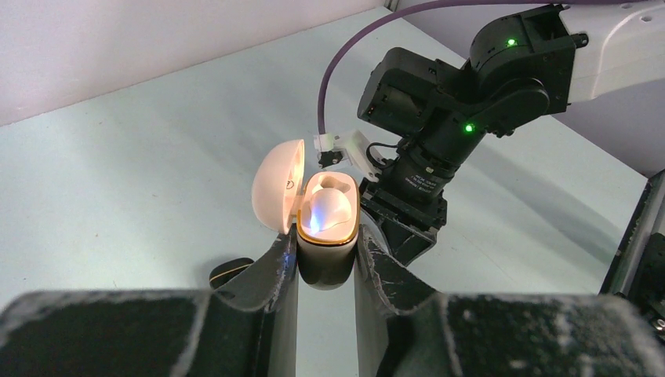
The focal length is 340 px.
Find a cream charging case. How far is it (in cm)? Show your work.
Pixel: (324, 206)
Edge pixels: (270, 152), (353, 262)
Span in pixels = √((353 - 270)² + (262 - 152)²) = 138 px
Real span ≈ 5.1 cm
Distance = focal length · real span / span in pixels = 340 · 5.1 / 138 = 12.6 cm
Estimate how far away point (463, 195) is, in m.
0.534
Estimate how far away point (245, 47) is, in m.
0.657
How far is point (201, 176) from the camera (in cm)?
46.0
